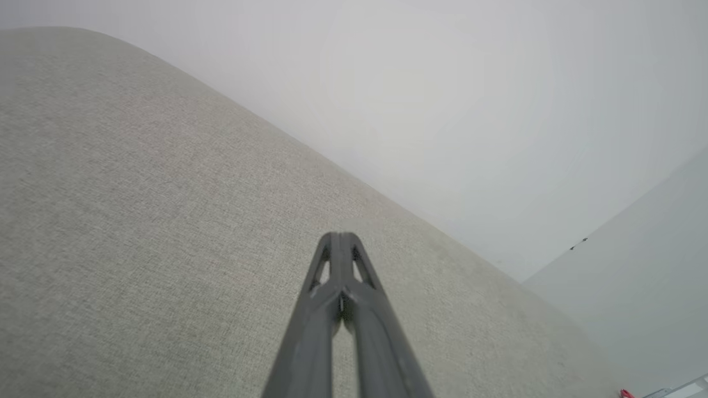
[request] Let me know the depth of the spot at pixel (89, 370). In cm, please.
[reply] 14.5 centimetres
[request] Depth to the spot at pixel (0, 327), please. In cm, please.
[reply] 13.4 centimetres
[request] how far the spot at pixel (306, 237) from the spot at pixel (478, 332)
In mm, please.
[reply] 213 millimetres
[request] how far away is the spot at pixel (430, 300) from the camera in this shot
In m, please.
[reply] 0.331 metres
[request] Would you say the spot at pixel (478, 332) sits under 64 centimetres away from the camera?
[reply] yes
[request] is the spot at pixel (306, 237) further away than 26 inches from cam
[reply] no
